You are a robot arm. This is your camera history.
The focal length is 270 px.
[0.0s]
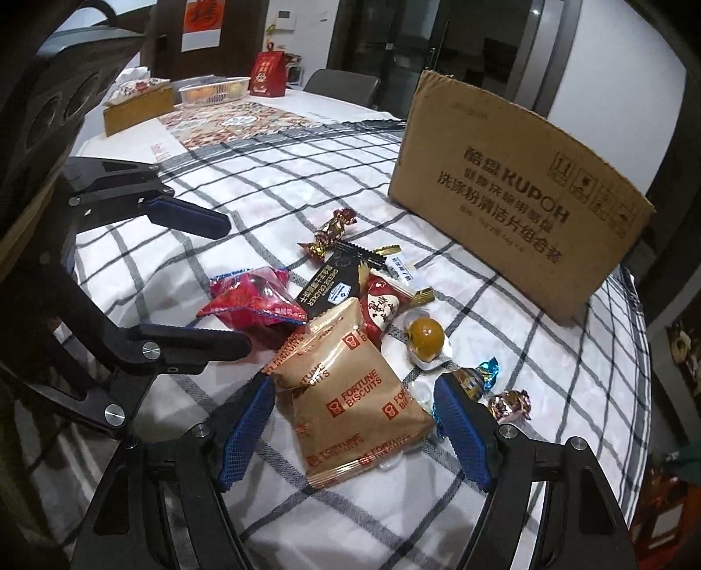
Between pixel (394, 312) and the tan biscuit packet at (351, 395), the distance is 7.5 cm.
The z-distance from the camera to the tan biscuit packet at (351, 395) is 10.9 cm.
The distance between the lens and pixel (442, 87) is 16.8 cm.
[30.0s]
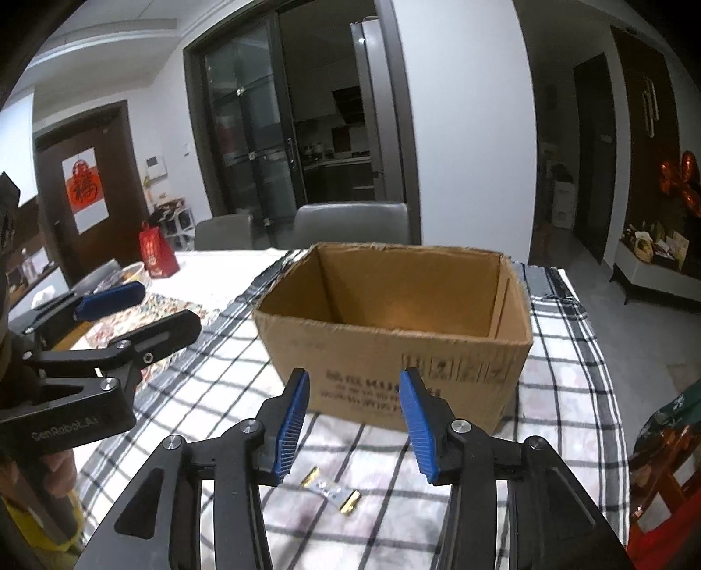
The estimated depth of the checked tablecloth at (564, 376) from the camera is 27.5 cm.
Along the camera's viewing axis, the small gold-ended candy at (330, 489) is 21.6 cm out.
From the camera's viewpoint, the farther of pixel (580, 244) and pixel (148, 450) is pixel (580, 244).
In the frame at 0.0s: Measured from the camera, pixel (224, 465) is 6.2 cm away.
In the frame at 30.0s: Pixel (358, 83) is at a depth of 258.8 cm.
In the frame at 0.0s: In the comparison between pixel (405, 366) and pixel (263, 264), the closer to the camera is pixel (405, 366).
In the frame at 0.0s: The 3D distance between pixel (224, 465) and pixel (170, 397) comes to 8.7 cm.
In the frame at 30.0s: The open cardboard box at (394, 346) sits 19.1 cm from the camera.
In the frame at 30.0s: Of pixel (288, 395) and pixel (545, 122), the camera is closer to pixel (288, 395).
